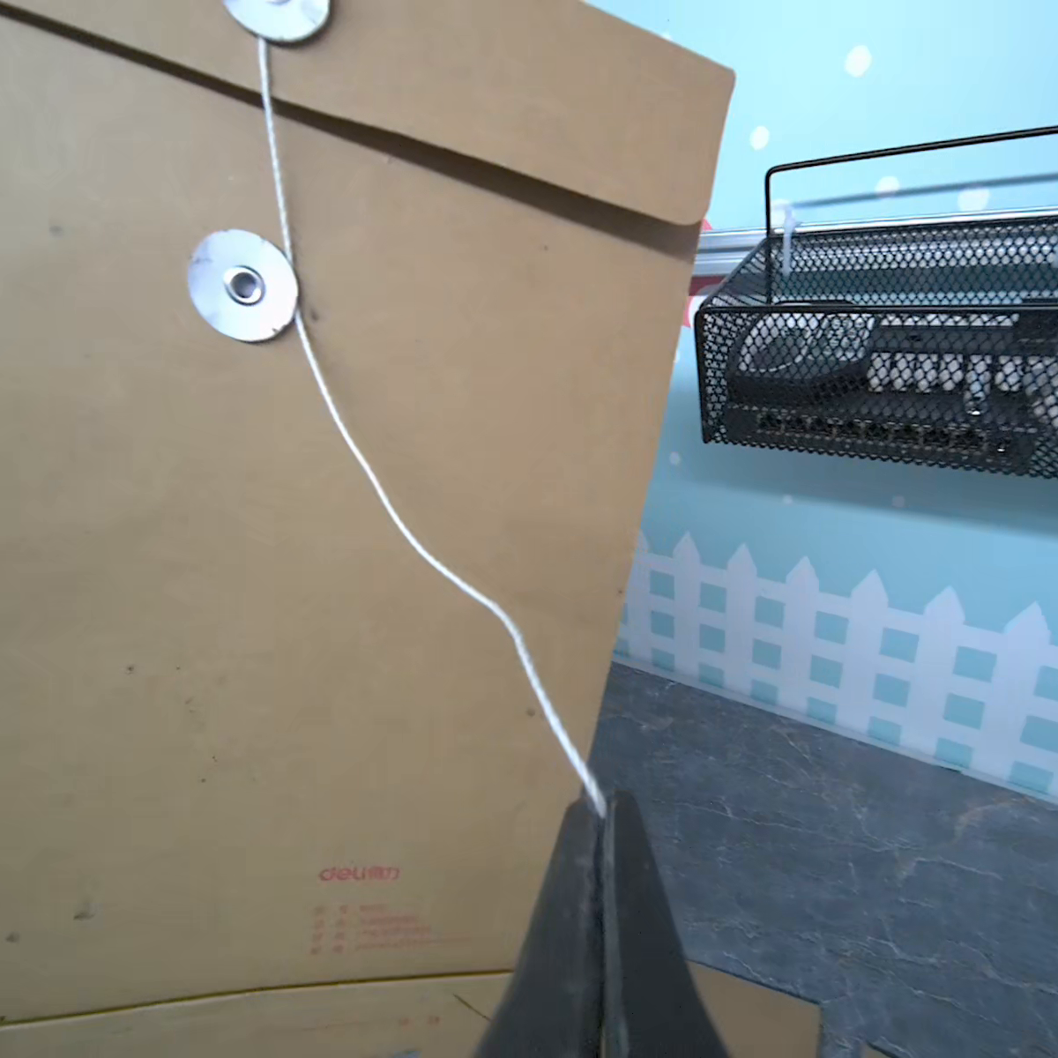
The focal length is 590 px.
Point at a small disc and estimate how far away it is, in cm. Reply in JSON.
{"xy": [245, 292], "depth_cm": 14.6}
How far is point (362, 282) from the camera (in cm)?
15.2
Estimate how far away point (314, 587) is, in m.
0.17
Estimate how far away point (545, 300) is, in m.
0.17
